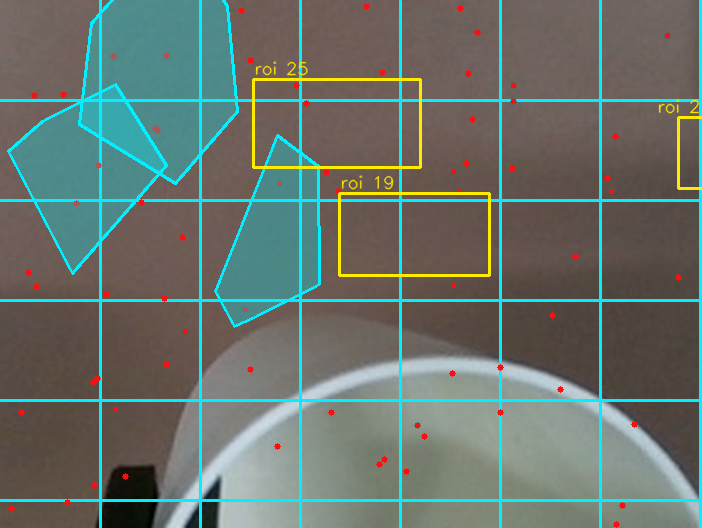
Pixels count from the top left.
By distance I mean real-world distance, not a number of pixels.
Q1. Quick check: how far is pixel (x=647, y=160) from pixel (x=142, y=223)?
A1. 163mm

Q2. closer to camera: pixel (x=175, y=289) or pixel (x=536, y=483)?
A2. pixel (x=536, y=483)

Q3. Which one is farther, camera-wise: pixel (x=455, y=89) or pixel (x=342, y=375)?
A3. pixel (x=455, y=89)

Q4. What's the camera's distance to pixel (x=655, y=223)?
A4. 330mm

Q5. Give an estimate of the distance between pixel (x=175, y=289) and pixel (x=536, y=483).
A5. 152mm

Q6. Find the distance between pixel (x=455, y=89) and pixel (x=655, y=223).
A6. 78mm

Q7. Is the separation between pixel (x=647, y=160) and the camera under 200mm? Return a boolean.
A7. false

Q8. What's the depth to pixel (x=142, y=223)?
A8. 311mm

